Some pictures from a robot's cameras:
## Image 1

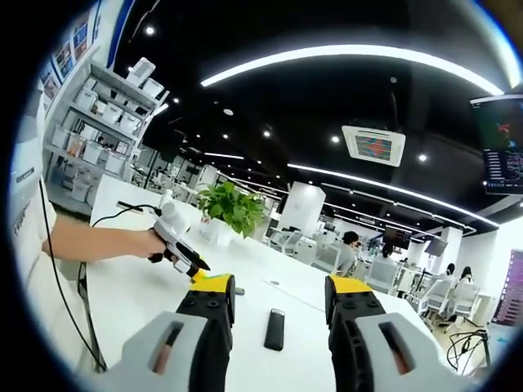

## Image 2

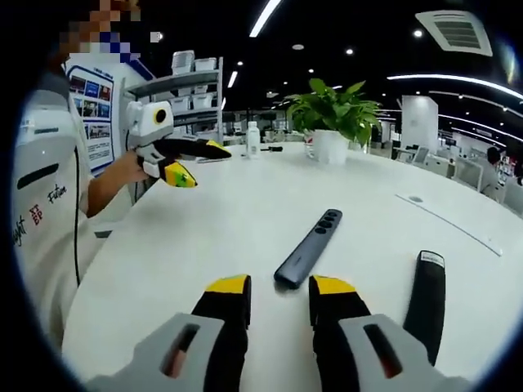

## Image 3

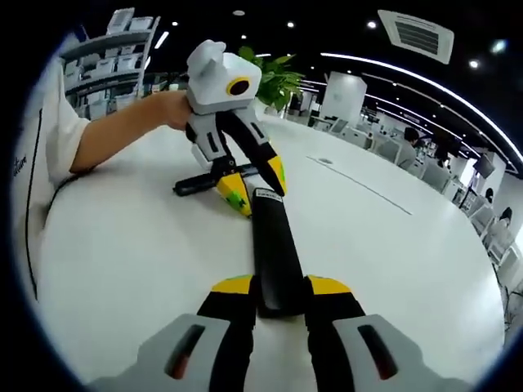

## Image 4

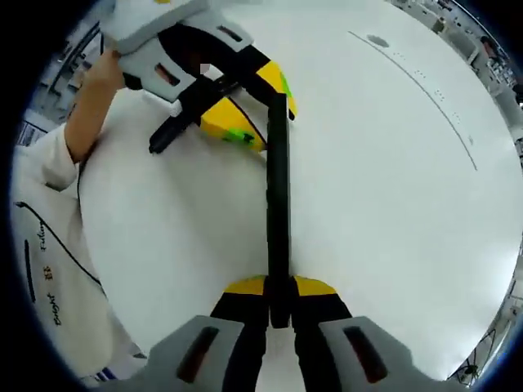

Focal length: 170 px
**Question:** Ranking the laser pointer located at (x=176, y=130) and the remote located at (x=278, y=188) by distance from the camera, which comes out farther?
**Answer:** laser pointer

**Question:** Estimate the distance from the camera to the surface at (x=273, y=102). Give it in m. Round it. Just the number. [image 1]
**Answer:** 2.8

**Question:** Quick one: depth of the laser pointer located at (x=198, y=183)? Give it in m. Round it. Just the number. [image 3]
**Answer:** 0.2

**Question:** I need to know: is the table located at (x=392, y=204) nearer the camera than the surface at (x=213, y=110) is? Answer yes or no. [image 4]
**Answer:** no

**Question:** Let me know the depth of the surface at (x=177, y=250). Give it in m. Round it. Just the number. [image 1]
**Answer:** 0.3

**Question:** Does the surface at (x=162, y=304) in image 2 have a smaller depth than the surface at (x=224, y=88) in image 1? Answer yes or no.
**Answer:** yes

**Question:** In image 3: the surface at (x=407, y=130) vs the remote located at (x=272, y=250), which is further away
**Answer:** surface at (x=407, y=130)

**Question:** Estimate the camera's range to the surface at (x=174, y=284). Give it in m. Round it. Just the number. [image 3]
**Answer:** 0.1

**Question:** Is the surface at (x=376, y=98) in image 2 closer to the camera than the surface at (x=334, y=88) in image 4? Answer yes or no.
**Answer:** no

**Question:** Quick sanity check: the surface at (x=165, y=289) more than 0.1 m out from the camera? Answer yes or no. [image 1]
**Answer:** yes

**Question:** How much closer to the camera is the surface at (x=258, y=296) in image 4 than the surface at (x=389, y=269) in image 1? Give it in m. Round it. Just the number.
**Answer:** 2.0

